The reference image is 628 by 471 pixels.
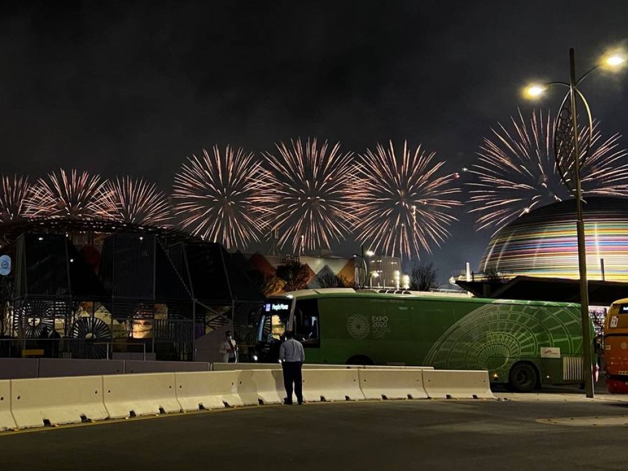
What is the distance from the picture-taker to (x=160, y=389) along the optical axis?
14486 mm

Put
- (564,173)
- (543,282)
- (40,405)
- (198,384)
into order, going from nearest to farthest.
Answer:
(40,405), (198,384), (564,173), (543,282)

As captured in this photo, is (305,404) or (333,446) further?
(305,404)

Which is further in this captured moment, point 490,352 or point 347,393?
point 490,352

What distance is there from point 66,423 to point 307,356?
11916 millimetres

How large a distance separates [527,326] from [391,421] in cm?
1408

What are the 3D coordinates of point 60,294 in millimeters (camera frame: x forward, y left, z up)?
(37369, 12575, -2908)

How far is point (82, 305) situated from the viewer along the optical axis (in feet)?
160

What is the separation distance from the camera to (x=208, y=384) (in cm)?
1557

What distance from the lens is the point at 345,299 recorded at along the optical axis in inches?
958

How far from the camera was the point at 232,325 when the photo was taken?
129 feet

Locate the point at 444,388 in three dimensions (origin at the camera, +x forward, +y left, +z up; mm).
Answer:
(19389, -3327, -3923)

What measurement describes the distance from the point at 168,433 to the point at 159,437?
52 cm

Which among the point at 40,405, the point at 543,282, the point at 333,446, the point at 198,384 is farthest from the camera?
the point at 543,282

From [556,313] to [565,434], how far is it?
52.8 feet

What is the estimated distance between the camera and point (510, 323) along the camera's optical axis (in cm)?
2601

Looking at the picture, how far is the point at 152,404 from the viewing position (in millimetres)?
14164

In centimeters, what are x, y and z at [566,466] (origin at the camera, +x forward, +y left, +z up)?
(855, -284, -260)

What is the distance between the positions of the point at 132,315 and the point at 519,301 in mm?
20811

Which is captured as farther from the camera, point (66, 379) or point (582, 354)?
point (582, 354)

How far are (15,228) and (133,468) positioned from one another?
50061 millimetres

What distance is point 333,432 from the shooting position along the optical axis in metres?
11.8

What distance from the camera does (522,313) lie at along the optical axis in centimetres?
2632
